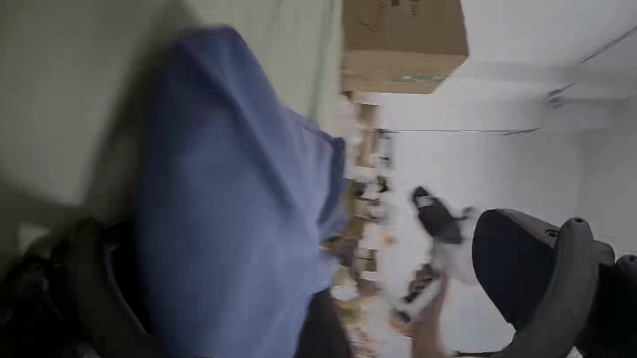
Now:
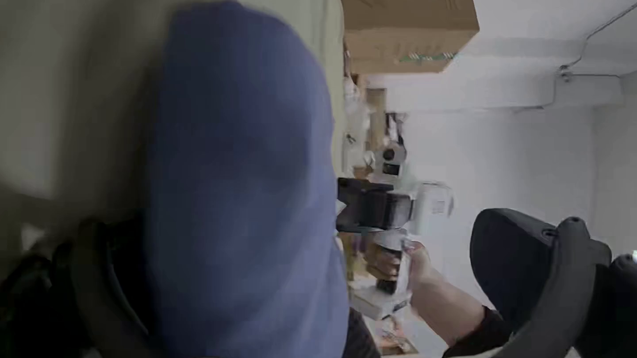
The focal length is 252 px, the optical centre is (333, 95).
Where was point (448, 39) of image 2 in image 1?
[441, 62]
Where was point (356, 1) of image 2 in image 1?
[355, 22]
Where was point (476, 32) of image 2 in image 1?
[466, 57]
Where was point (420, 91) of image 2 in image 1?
[411, 110]
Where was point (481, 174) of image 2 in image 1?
[467, 193]
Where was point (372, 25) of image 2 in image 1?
[369, 46]
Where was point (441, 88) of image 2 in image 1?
[432, 108]
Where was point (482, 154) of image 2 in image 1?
[468, 174]
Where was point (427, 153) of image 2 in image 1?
[414, 170]
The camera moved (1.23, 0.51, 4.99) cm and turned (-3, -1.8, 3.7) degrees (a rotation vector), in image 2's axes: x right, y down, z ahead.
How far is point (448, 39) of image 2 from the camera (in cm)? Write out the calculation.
Match in image 1: (441, 62)
Lens distortion: too large to triangulate
Depth ≈ 84.2 cm
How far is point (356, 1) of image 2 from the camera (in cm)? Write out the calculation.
Match in image 1: (355, 22)
Lens distortion: small
Without the rotation = (355, 22) rotated by (3, 1.8, -3.7) degrees = (358, 6)
Shift in y = 6 − 1 = 5 px, too small to triangulate
Depth ≈ 82.7 cm
